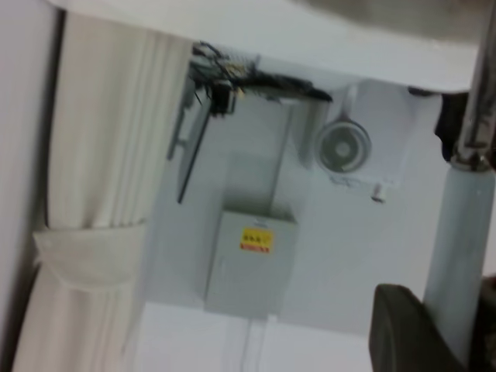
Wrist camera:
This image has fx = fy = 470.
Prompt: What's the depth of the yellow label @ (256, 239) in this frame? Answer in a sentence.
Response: In this image, the depth of the yellow label @ (256, 239) is roughly 253.0 cm.

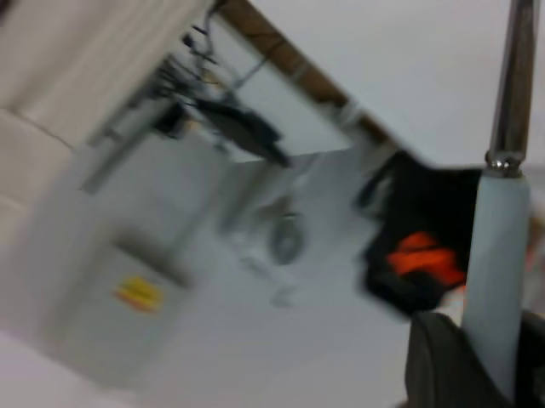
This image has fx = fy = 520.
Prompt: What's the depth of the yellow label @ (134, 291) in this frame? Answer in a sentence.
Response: In this image, the depth of the yellow label @ (134, 291) is roughly 240.8 cm.

